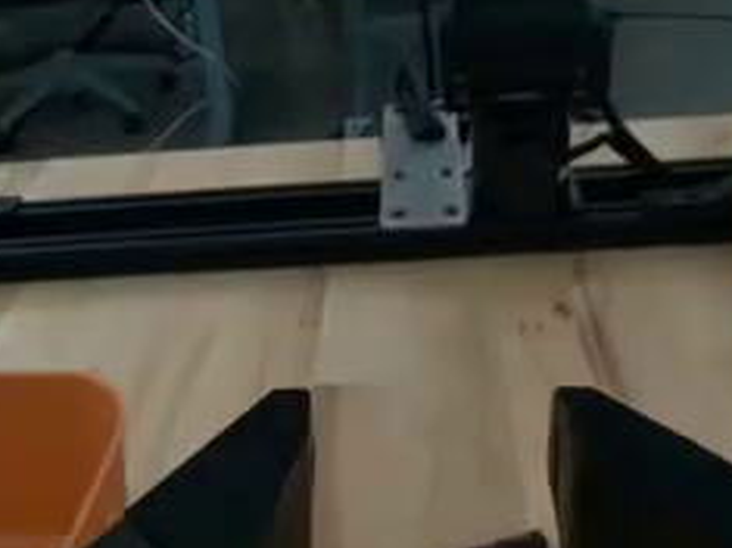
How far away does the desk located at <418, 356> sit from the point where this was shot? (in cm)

The desk located at <418, 356> sits about 50.4 cm away.

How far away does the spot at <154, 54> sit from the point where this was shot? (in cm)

The spot at <154, 54> sits about 342.1 cm away.

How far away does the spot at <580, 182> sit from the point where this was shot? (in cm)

The spot at <580, 182> sits about 61.6 cm away.

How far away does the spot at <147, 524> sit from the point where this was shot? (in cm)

The spot at <147, 524> sits about 7.3 cm away.

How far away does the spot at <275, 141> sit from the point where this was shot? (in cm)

The spot at <275, 141> sits about 273.0 cm away.

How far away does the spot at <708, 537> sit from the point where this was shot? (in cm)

The spot at <708, 537> sits about 7.2 cm away.

